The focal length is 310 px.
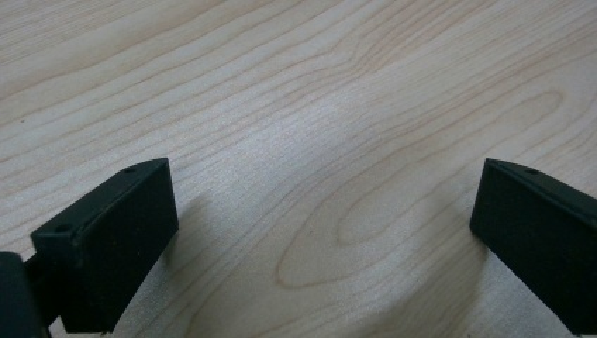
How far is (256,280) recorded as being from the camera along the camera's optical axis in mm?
90

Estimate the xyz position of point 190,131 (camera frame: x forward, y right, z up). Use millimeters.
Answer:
(110, -39, 14)

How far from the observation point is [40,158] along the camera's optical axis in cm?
10.6

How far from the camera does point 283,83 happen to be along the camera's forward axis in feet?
0.39

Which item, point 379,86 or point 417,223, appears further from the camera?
point 379,86

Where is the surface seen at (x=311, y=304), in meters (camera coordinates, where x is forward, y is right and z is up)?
(0.088, 0.004, -0.039)

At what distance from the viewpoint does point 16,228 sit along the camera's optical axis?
0.315 ft

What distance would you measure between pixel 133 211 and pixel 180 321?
38 millimetres

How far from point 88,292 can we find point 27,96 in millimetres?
102

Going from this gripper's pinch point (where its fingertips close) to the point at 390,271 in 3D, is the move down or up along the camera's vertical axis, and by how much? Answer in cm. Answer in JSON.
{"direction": "down", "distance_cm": 2.9}

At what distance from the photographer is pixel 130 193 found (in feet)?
0.22

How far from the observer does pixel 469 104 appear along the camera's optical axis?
0.377ft

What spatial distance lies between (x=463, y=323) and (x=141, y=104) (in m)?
0.13

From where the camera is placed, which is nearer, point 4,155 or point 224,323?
point 224,323

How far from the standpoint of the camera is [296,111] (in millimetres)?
114

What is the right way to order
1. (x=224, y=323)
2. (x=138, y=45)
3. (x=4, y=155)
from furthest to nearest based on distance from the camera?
(x=138, y=45), (x=4, y=155), (x=224, y=323)

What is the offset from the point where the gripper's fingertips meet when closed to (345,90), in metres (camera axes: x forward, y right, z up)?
(0.006, 0.008, 0.032)

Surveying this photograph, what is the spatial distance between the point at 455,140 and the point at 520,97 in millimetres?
34

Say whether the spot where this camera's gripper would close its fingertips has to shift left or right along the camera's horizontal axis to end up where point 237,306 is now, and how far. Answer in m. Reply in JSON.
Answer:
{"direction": "left", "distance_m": 0.027}

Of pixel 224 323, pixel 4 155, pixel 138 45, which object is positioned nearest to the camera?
pixel 224 323

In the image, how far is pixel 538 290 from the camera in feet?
0.22

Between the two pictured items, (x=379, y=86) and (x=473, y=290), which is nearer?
(x=473, y=290)

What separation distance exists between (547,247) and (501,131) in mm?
59

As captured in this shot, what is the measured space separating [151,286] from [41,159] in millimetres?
62

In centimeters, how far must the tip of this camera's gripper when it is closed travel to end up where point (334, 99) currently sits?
2.9

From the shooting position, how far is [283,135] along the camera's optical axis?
0.11 metres

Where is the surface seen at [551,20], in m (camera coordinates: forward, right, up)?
(0.133, 0.110, 0.065)
